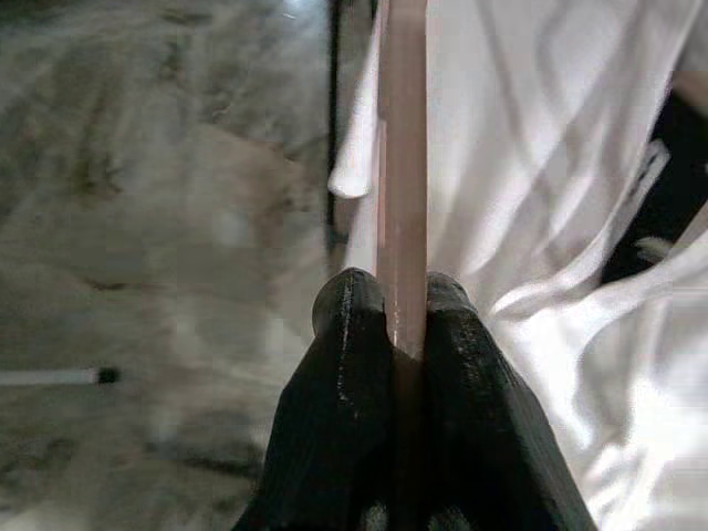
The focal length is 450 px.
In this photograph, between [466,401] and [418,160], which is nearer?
[466,401]

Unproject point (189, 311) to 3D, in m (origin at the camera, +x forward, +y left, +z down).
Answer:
(0.886, 0.323, 0.097)

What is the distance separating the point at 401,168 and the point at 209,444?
0.825 metres

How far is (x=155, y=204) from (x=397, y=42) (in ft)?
3.431

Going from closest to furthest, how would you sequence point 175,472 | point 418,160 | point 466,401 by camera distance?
point 466,401 → point 418,160 → point 175,472

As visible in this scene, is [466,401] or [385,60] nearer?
[466,401]

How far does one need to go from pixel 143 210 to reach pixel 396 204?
105.8 cm

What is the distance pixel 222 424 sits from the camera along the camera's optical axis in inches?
31.54

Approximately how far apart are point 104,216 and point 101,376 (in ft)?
1.242

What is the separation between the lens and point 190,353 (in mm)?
849

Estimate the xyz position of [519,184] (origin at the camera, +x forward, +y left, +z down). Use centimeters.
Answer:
(28.3, -10.4, -4.9)

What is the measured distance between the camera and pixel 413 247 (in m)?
0.078

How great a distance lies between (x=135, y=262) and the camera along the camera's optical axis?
0.941 metres

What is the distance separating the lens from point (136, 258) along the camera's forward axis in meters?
0.948

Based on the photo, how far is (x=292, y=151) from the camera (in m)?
1.126

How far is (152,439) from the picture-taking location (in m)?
0.796

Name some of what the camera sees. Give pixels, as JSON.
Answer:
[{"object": "pink hanger", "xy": [401, 165]}]

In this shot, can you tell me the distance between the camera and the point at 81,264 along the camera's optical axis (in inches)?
36.94
